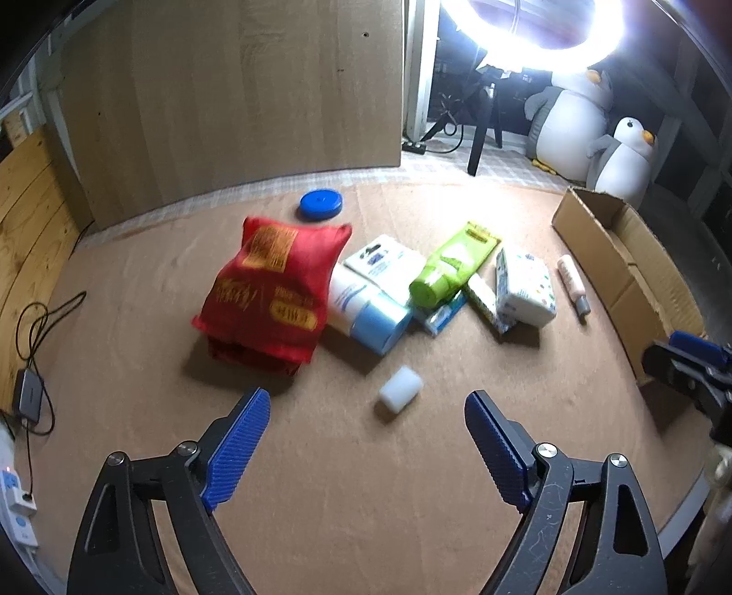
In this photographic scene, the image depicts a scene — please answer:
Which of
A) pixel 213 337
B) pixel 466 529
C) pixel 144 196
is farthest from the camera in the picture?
pixel 144 196

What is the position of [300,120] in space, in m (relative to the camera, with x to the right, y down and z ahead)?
(-0.091, -0.259, 0.308)

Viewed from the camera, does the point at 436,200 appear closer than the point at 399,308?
No

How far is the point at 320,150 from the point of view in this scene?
13.66 inches

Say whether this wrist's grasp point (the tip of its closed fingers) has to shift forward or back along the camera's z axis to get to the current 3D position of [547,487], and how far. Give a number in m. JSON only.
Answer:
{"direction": "back", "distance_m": 0.078}

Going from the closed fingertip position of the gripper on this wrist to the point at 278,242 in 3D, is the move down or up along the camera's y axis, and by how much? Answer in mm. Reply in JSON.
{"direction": "up", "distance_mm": 84}

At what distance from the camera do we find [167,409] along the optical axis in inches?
7.24

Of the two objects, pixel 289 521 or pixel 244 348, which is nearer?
pixel 289 521

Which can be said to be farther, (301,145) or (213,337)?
(301,145)

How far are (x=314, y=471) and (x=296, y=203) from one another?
29.3cm

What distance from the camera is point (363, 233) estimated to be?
293 millimetres

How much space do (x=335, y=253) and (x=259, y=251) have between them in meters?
0.055

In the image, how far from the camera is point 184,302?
0.794 ft

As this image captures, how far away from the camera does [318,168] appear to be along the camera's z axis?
36.7cm

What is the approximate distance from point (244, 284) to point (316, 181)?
0.781ft

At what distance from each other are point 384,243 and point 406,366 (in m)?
0.132

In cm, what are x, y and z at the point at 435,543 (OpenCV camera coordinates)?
(4.6, 15.6, 14.0)

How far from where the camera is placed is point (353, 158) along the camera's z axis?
364 mm

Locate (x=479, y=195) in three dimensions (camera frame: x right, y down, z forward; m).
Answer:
(0.155, -0.163, 0.345)

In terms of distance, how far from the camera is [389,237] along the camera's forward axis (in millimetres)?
291

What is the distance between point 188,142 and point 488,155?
0.509m

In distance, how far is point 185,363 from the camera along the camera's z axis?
0.208m

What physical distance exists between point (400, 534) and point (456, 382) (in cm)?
12.2

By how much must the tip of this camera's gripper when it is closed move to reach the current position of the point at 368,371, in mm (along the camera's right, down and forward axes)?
(1, 10, 81)

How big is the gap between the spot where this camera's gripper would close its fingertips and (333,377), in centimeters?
8.3

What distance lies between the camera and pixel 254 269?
18.2 cm

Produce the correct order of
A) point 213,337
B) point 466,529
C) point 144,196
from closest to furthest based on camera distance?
point 466,529
point 213,337
point 144,196
